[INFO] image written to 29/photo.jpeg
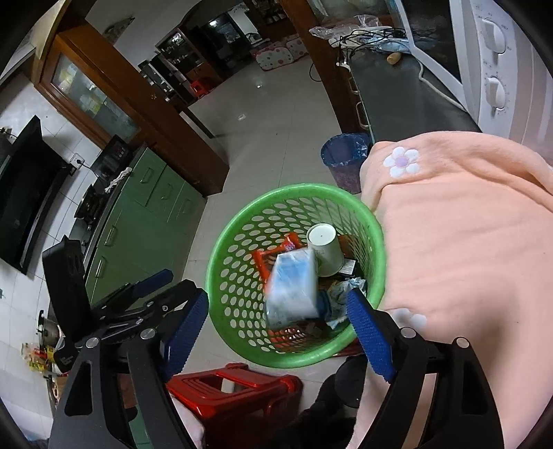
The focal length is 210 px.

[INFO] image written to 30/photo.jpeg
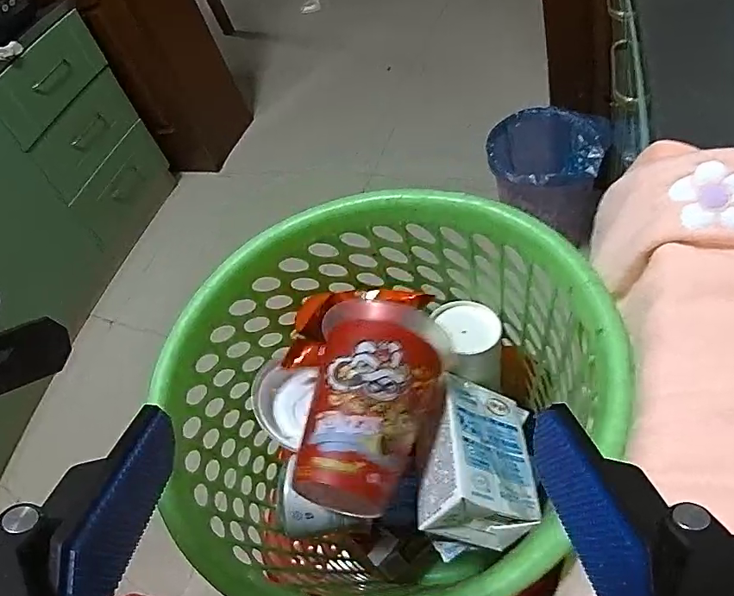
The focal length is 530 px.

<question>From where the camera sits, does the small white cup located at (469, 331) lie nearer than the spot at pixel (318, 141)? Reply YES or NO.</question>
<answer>YES.</answer>
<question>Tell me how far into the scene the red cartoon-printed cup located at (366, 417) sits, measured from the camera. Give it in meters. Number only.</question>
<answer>0.288</answer>
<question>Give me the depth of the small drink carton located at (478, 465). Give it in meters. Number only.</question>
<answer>0.295</answer>
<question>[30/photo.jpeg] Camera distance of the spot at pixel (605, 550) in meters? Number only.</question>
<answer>0.079</answer>
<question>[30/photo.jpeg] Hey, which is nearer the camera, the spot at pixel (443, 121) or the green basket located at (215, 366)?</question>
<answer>green basket located at (215, 366)</answer>
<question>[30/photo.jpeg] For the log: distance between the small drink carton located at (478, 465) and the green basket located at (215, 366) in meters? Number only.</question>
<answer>0.180</answer>
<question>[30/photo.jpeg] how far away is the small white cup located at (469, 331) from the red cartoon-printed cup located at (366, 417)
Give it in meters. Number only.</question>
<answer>0.111</answer>
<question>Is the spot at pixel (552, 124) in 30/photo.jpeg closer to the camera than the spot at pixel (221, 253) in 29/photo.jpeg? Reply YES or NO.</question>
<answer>NO.</answer>
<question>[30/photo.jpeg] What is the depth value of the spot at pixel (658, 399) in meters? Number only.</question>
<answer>0.192</answer>
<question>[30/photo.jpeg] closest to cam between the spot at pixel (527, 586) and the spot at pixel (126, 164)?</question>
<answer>spot at pixel (527, 586)</answer>
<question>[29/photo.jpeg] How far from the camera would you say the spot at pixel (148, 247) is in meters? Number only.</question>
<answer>1.218</answer>
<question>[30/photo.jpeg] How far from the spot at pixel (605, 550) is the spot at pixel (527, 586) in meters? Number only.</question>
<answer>0.140</answer>
